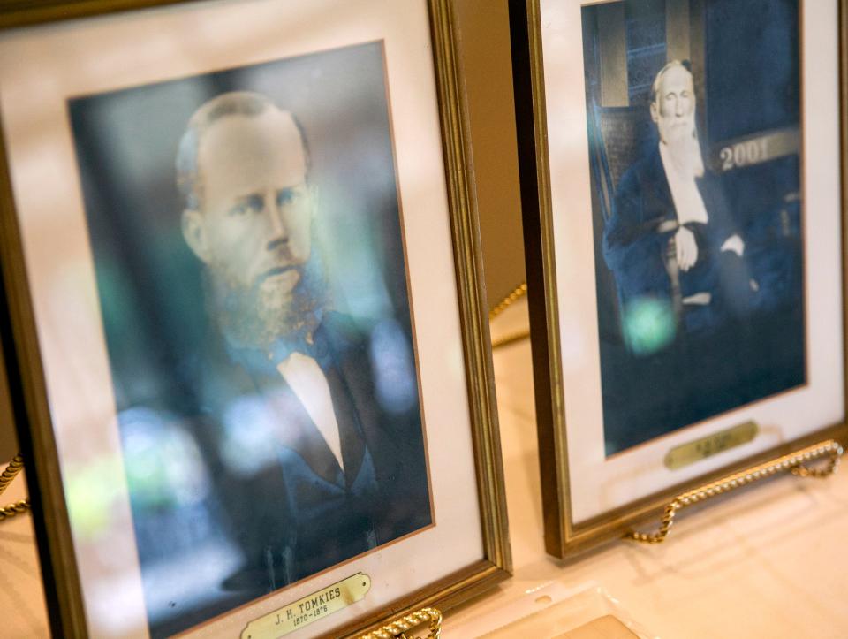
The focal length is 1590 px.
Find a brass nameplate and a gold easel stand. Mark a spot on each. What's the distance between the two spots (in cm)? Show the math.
Brass nameplate: at (710, 445), depth ~ 118.2 cm
Gold easel stand: at (745, 480), depth ~ 117.9 cm
Gap across the image ~ 3.5 cm
Depth gap = 118.2 - 117.9 = 0.3 cm
Straight-line distance = sqrt(gap across the image**2 + depth gap**2) = sqrt(3.5**2 + 0.3**2) = 3.5 cm
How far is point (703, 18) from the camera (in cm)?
110.2
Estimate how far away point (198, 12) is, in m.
0.93
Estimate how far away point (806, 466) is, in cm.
124.0
